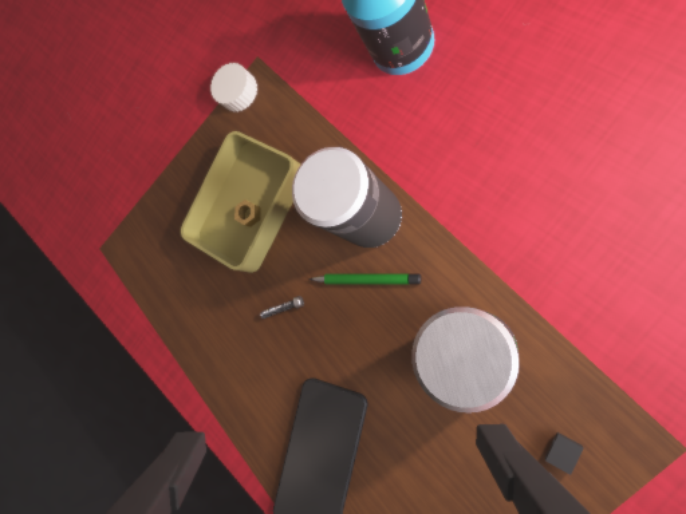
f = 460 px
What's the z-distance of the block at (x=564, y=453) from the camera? Approximately 38.0 centimeters
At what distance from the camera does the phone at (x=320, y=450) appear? Approximately 45.7 centimeters
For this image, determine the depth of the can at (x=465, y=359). Approximately 32.2 centimeters
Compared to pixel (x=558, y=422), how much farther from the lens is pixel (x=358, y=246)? Approximately 8.6 centimeters
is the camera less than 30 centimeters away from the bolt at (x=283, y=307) No
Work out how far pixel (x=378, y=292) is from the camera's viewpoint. Approximately 46.5 centimeters
